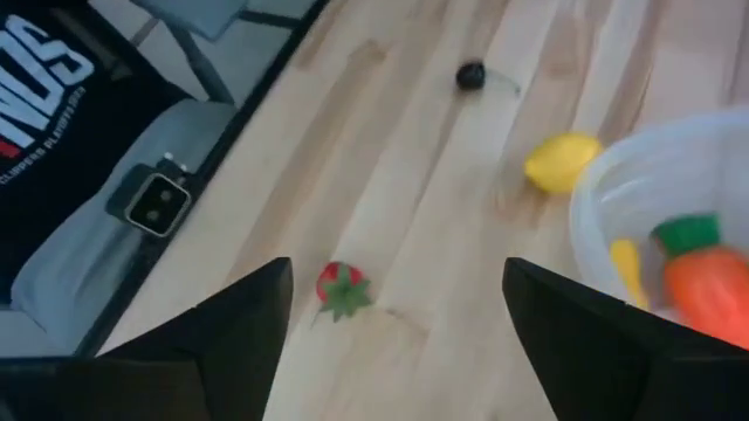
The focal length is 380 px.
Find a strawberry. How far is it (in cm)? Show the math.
Position in the image: (341, 284)
Edges: (341, 263), (345, 316)
Apparent span = √((345 - 341)² + (316 - 263)²) = 53 px
Actual span ≈ 3.8 cm
Distance from the camera = focal length · actual span / apparent span = 380 · 3.8 / 53 = 27.2 cm
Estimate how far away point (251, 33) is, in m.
0.42
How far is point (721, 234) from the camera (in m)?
0.24
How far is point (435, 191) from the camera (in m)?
0.29
